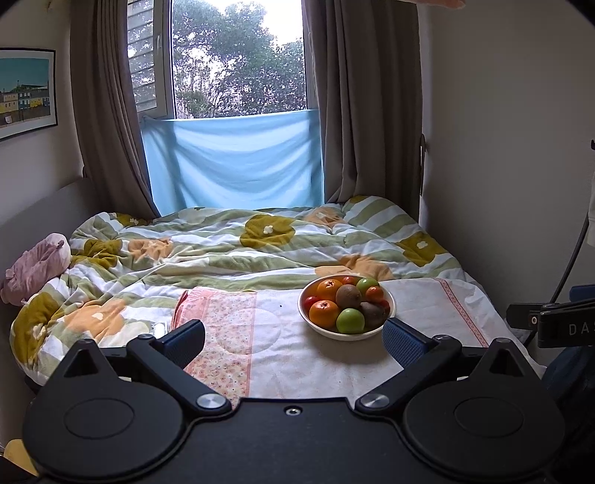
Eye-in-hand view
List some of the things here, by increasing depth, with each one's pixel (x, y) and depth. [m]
- green apple: [350, 321], 0.482 m
- brown kiwi: [375, 315], 0.508 m
- white tablecloth: [259, 344], 0.509 m
- orange fruit: [324, 314], 0.511 m
- brown kiwi: [347, 296], 0.525 m
- red fruit: [375, 294], 0.535 m
- orange fruit: [327, 289], 0.568 m
- green apple: [364, 284], 0.575 m
- white bowl: [309, 290], 0.606 m
- brown curtain: [366, 55], 1.162 m
- brown curtain: [107, 126], 1.275 m
- light blue cloth: [274, 160], 1.704 m

